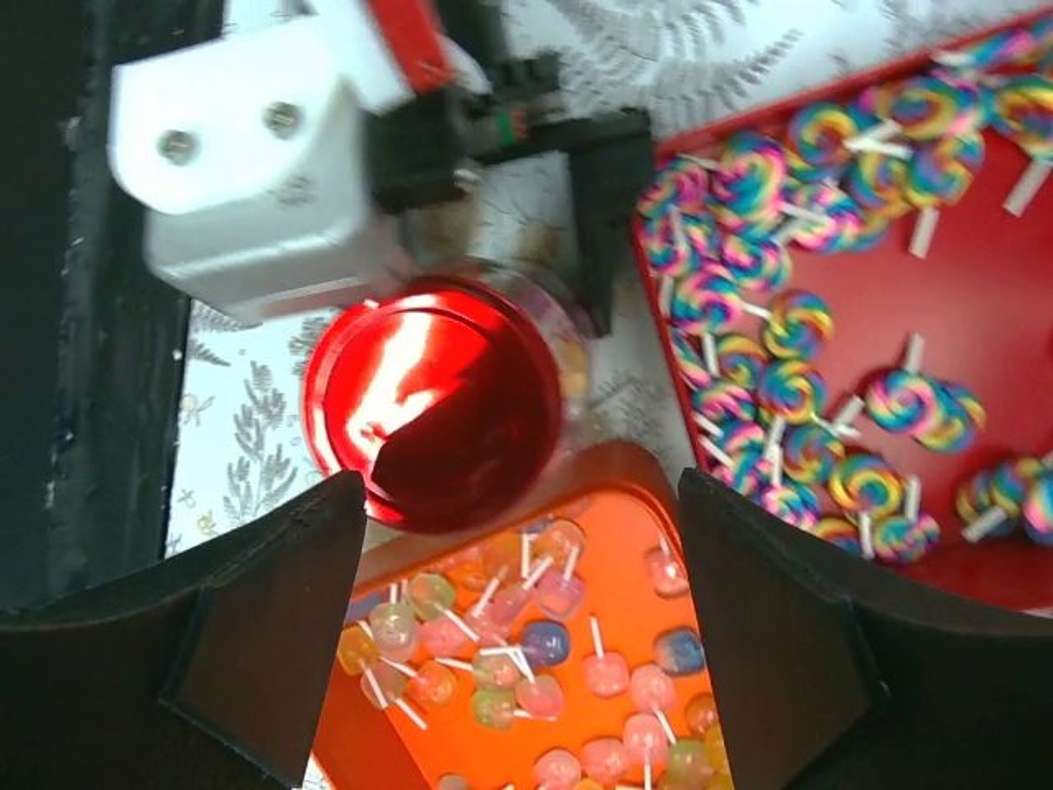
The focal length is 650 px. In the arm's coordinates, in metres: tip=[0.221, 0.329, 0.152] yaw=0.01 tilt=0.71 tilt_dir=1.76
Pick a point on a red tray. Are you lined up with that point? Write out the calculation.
Red tray: pixel (971, 329)
Spot straight below the gripper: (524, 480)
Gap right in the picture ≈ 0.154 m
Gap up in the picture ≈ 0.028 m
Picture right, in the arm's axes = (cos(yaw), sin(yaw)) = (cos(0.01), sin(0.01)) = (1.000, 0.010)
Picture up, in the arm's axes = (-sin(yaw), cos(yaw)) = (-0.010, 1.000)
Move = gap right · picture right + gap up · picture up = 0.154 · (1.000, 0.010) + 0.028 · (-0.010, 1.000) = (0.154, 0.030) m
Goal = tip + move = (0.221, 0.329) + (0.154, 0.030) = (0.375, 0.359) m
Length of the move = √(0.154² + 0.030²) = 0.157 m
Lined up (within 0.02 m)? 0.157 ≥ 0.02, so no
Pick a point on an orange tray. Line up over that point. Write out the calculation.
Orange tray: pixel (622, 568)
Spot straight below the gripper: (524, 480)
Gap right in the picture ≈ 0.024 m
Gap up in the picture ≈ -0.081 m
Picture right, in the arm's axes = (cos(yaw), sin(yaw)) = (cos(0.01), sin(0.01)) = (1.000, 0.010)
Picture up, in the arm's axes = (-sin(yaw), cos(yaw)) = (-0.010, 1.000)
Move = gap right · picture right + gap up · picture up = 0.024 · (1.000, 0.010) + (-0.081) · (-0.010, 1.000) = (0.025, -0.081) m
Goal = tip + move = (0.221, 0.329) + (0.025, -0.081) = (0.246, 0.248) m
Length of the move = √(0.025² + (-0.081)²) = 0.085 m
Lined up before moving (within 0.02 m)? 0.085 ≥ 0.02, so no
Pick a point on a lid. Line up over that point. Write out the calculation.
Lid: pixel (431, 413)
Spot straight below the gripper: (524, 480)
Gap right in the picture ≈ -0.022 m
Gap up in the picture ≈ 0.015 m
Picture right, in the arm's axes = (cos(yaw), sin(yaw)) = (cos(0.01), sin(0.01)) = (1.000, 0.010)
Picture up, in the arm's axes = (-sin(yaw), cos(yaw)) = (-0.010, 1.000)
Move = gap right · picture right + gap up · picture up = -0.022 · (1.000, 0.010) + 0.015 · (-0.010, 1.000) = (-0.022, 0.015) m
Goal = tip + move = (0.221, 0.329) + (-0.022, 0.015) = (0.199, 0.344) m
Length of the move = √((-0.022)² + 0.015²) = 0.027 m
Lined up before moving (within 0.02 m)? 0.027 ≥ 0.02, so no
